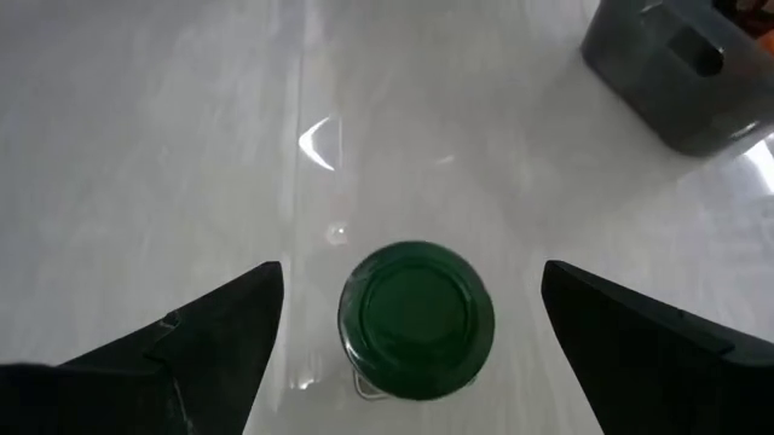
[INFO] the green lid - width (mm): 42
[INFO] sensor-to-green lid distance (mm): 110
